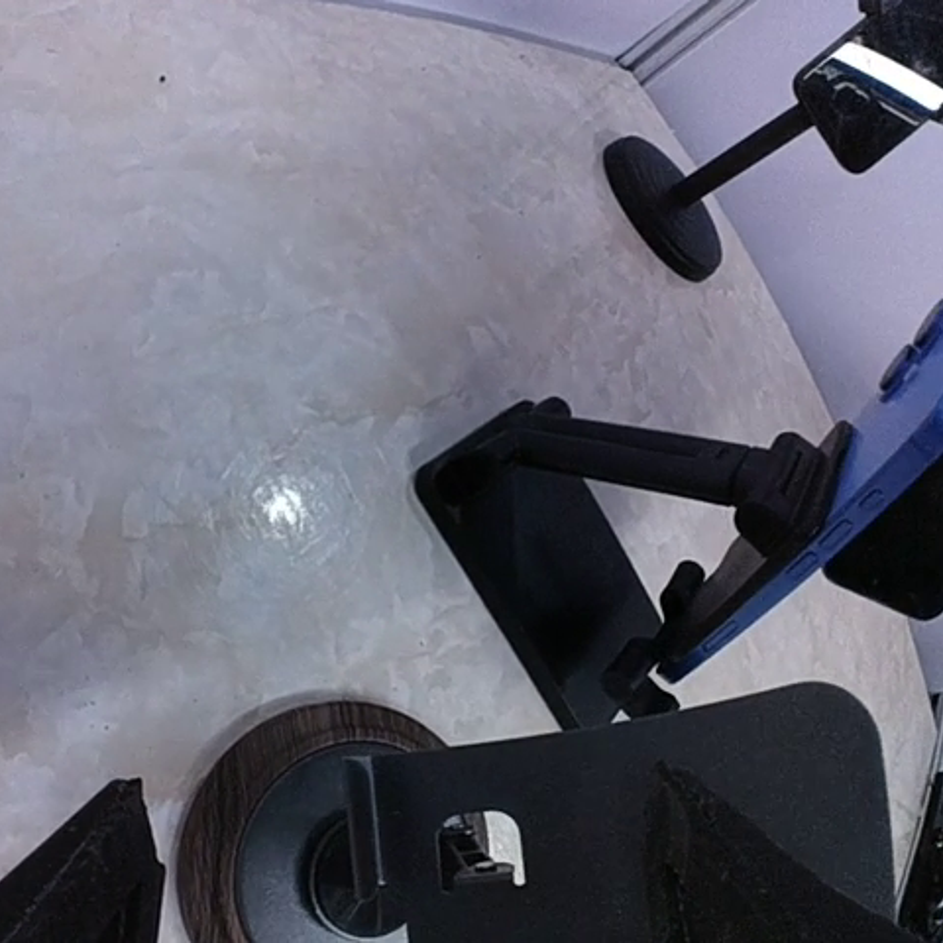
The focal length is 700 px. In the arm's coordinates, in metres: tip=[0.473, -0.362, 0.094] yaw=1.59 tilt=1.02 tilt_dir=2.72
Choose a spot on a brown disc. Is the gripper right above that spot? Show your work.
Brown disc: pixel (281, 741)
Going straight down, the gripper lands at: (214, 794)
Gap right in the image ≈ 0.018 m
Gap up in the image ≈ 0.015 m
Image right, in the arm's axes = (cos(yaw), sin(yaw)) = (cos(1.59), sin(1.59)) = (-0.019, 1.000)
Image up, in the arm's axes = (-sin(yaw), cos(yaw)) = (-1.000, -0.019)
Move = gap right × image right + gap up × image up = 0.018 × (-0.019, 1.000) + 0.015 × (-1.000, -0.019) = (-0.015, 0.018) m
Target = tip + move = (0.473, -0.362) + (-0.015, 0.018) = (0.458, -0.344) m
Distance to move = √((-0.015)² + 0.018²) = 0.023 m
Lined up (within 0.02 m)? 0.023 ≥ 0.02, so no
